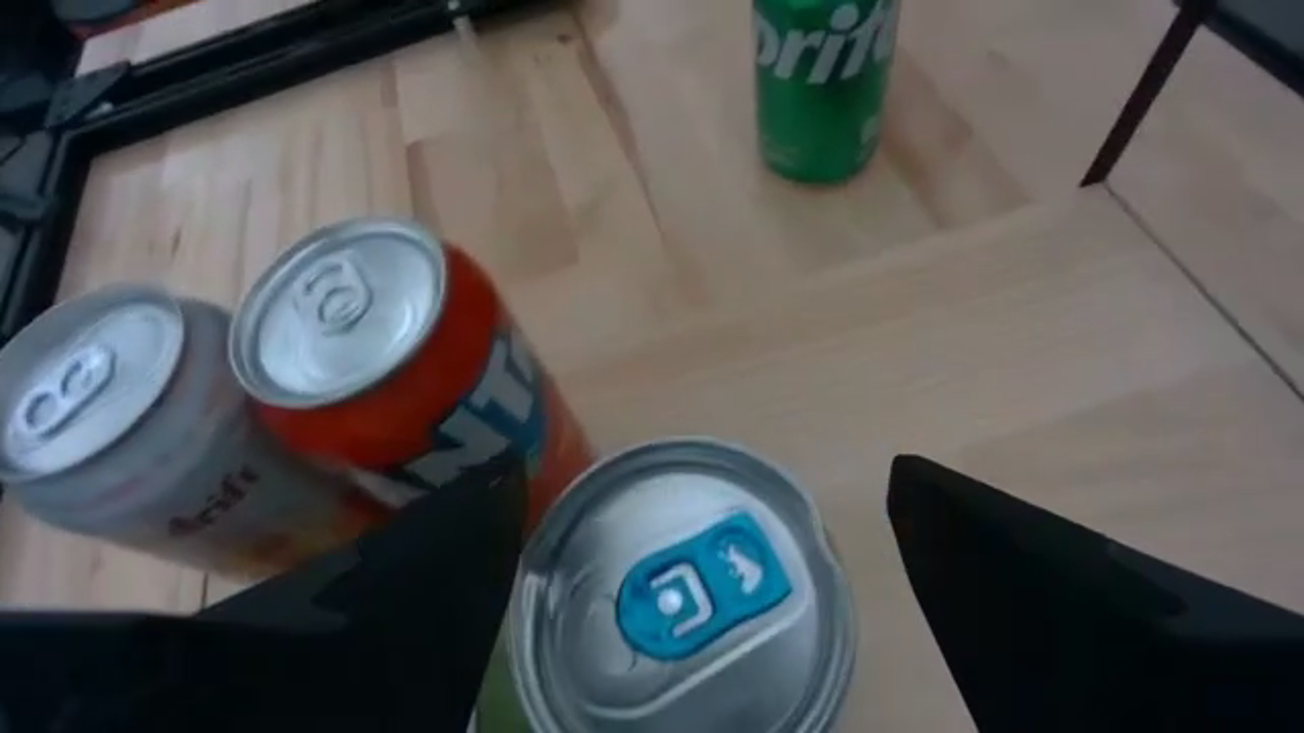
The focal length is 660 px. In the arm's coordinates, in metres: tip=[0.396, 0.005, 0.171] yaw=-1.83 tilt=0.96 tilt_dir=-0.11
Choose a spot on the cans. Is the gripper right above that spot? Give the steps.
Cans: pixel (683, 591)
Going straight down, the gripper lands at: (717, 487)
Error right in the picture: about -0.005 m
Error up in the picture: about -0.018 m
Picture right, in the arm's axes = (cos(yaw), sin(yaw)) = (cos(-1.83), sin(-1.83)) = (-0.256, -0.967)
Picture up, in the arm's axes = (-sin(yaw), cos(yaw)) = (0.967, -0.256)
Move = error right * picture right + error up * picture up = -0.005 * (-0.256, -0.967) + (-0.018) * (0.967, -0.256) = (-0.016, 0.009) m
New position = tip + move = (0.396, 0.005) + (-0.016, 0.009) = (0.380, 0.014) m
Distance to move = sqrt((-0.016)^2 + 0.009^2) = 0.018 m
Lined up (within 0.02 m)? 0.018 < 0.02, so yes
